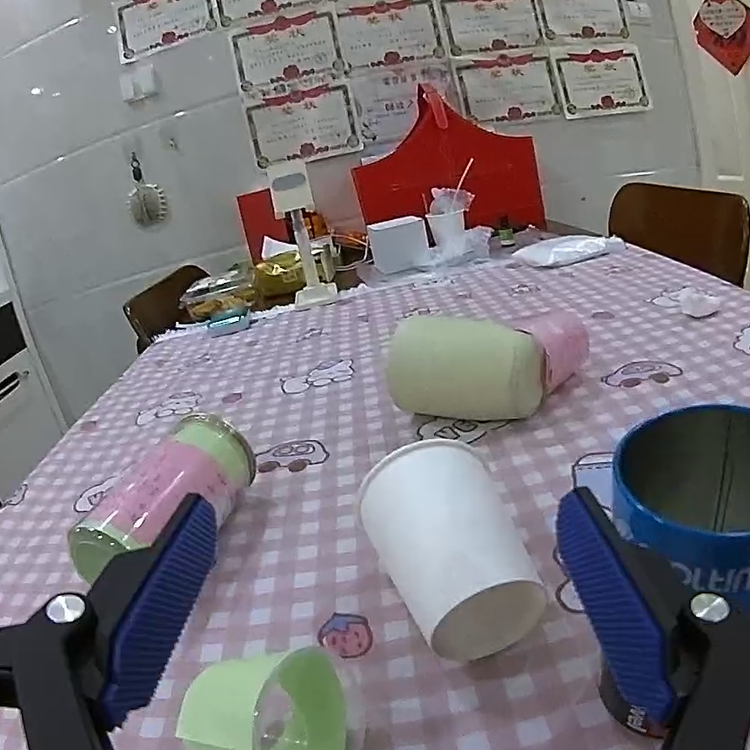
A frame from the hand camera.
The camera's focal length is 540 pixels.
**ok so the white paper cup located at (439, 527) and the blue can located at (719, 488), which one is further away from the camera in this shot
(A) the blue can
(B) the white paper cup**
(B) the white paper cup

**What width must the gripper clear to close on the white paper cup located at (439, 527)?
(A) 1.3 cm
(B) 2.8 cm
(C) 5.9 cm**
(C) 5.9 cm

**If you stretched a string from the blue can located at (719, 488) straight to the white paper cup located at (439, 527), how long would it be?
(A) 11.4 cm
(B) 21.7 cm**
(A) 11.4 cm

